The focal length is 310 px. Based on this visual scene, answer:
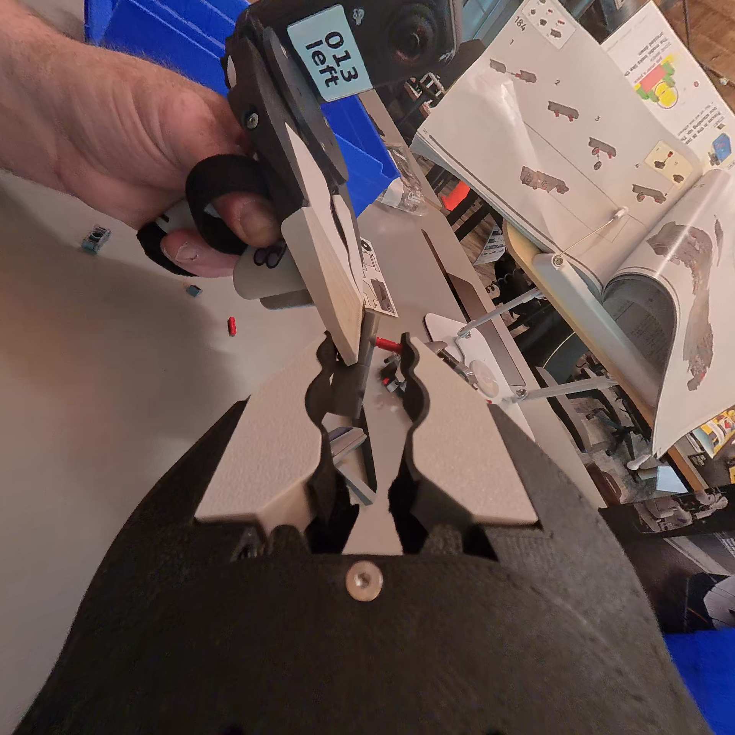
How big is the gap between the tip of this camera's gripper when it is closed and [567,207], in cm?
30.4

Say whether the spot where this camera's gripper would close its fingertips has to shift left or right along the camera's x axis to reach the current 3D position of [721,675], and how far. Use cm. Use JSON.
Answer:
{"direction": "right", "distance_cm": 35.9}

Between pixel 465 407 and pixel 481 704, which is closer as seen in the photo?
pixel 481 704

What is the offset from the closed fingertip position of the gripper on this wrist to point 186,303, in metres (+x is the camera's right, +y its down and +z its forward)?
(-0.139, -0.034, 0.084)

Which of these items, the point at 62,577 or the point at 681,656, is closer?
the point at 62,577

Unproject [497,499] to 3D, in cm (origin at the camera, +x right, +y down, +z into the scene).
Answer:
(2.8, 2.8, 6.6)

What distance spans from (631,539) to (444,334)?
38.7cm

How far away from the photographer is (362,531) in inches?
9.12

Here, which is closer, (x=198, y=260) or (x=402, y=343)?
(x=402, y=343)

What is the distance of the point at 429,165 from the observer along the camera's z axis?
10.100 ft

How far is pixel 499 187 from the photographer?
31.3 cm

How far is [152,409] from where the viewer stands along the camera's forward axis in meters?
0.187

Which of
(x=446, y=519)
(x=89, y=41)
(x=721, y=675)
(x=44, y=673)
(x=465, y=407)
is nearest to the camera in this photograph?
(x=446, y=519)

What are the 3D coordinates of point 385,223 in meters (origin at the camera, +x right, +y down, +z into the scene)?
(0.033, -0.258, 0.554)

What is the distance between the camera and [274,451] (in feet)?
0.251

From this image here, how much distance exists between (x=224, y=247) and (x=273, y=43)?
8.8 cm

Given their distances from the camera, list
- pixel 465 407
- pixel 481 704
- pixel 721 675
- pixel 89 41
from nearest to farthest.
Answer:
pixel 481 704 < pixel 465 407 < pixel 89 41 < pixel 721 675

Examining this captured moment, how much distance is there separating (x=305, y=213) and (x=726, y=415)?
0.502 meters

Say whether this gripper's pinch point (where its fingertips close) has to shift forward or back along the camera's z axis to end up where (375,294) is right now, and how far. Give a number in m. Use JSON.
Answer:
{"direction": "forward", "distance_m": 0.258}

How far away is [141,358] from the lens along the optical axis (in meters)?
0.197

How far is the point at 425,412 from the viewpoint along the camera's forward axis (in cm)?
9.0

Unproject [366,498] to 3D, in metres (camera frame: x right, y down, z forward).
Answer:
(-0.001, 0.101, 0.238)

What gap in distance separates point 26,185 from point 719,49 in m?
7.171

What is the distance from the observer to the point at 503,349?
60.2 centimetres

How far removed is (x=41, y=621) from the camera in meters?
0.125

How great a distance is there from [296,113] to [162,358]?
16.5 centimetres

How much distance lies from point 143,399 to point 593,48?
52.0cm
